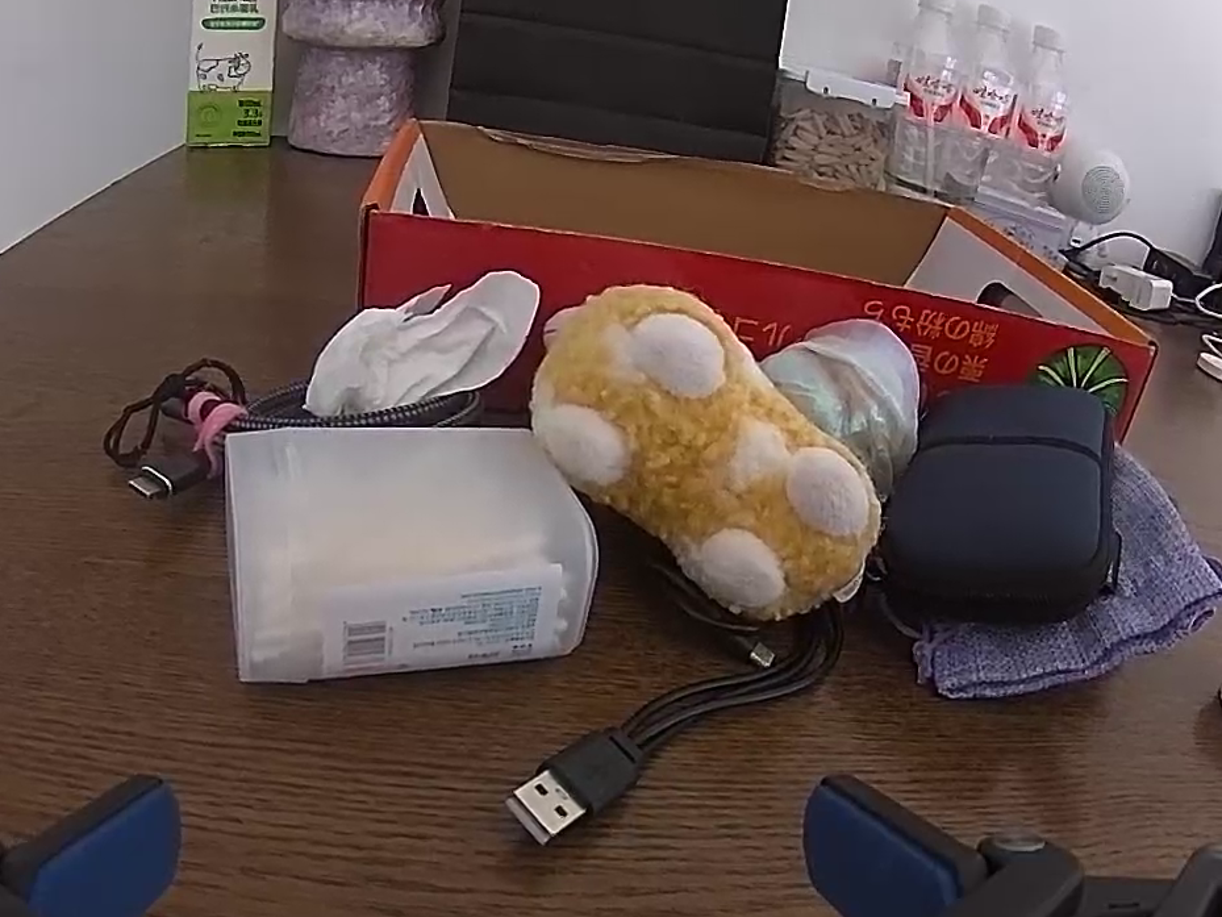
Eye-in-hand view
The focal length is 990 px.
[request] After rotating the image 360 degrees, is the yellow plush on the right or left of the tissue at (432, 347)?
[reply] right
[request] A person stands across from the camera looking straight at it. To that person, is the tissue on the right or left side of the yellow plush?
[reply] right
